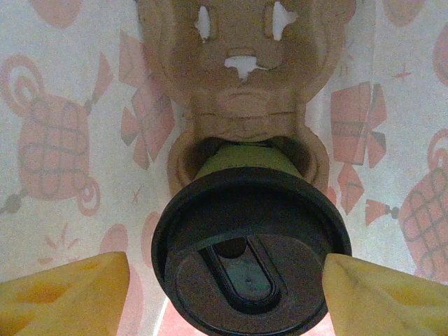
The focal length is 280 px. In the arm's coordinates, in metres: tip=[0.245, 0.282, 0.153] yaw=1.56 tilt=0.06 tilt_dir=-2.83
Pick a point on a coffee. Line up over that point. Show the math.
Coffee: at (248, 238)
Going straight down, the gripper lands at: (226, 266)
Error right in the picture ≈ 0.007 m
Error up in the picture ≈ 0.013 m
Picture right, in the arm's axes = (cos(yaw), sin(yaw)) = (cos(1.56), sin(1.56)) = (0.011, 1.000)
Picture up, in the arm's axes = (-sin(yaw), cos(yaw)) = (-1.000, 0.011)
Move = error right × picture right + error up × picture up = 0.007 × (0.011, 1.000) + 0.013 × (-1.000, 0.011) = (-0.013, 0.007) m
Goal = tip + move = (0.245, 0.282) + (-0.013, 0.007) = (0.232, 0.289) m
Length of the move = √((-0.013)² + 0.007²) = 0.015 m
Lined up to begin with (within 0.02 m)? 0.015 < 0.02, so yes
